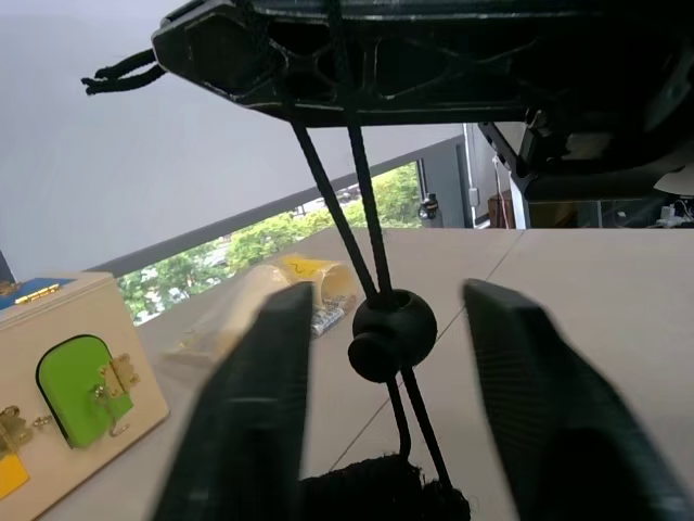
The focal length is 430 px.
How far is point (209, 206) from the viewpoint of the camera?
2.860 ft

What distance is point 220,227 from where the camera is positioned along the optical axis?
2.939ft

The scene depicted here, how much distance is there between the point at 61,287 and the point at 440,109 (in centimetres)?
32.0

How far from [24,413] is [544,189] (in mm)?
325

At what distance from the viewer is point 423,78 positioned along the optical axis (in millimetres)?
74

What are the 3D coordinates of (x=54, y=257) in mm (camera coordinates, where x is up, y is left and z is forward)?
(9, 452, 655)

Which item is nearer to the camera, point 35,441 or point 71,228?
point 35,441

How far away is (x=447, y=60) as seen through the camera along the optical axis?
71mm

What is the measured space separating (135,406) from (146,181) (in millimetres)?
544

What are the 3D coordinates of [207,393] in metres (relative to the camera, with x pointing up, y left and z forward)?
(-0.022, 0.023, 0.071)

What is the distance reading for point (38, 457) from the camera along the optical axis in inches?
10.94

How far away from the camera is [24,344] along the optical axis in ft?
0.87

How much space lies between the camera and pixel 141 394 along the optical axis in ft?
1.10

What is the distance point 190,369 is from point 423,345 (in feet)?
1.24

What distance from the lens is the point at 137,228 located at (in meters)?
0.76

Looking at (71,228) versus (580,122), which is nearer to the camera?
(580,122)

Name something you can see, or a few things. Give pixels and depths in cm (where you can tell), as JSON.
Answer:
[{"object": "round toggle bead", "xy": [394, 333], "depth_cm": 9.8}, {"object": "black drawstring pouch", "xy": [380, 495]}, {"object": "thin black cord", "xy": [324, 194]}]

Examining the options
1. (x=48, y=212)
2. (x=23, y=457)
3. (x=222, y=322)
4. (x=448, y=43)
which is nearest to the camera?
(x=448, y=43)
